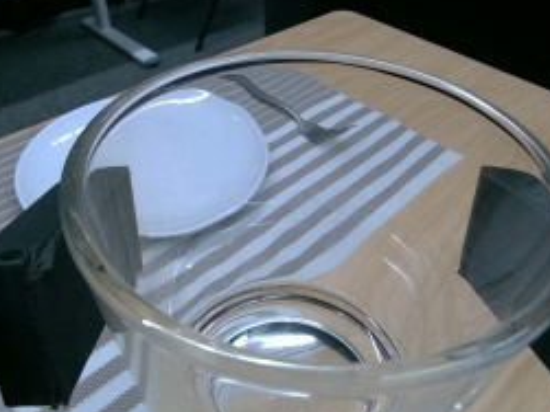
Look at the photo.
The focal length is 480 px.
Of the point at (x=178, y=174) and the point at (x=38, y=77), the camera is closer to the point at (x=178, y=174).
In the comparison between the point at (x=88, y=33) and the point at (x=42, y=165), the closer to the camera is the point at (x=42, y=165).
The depth at the point at (x=450, y=215) is 0.114 m.
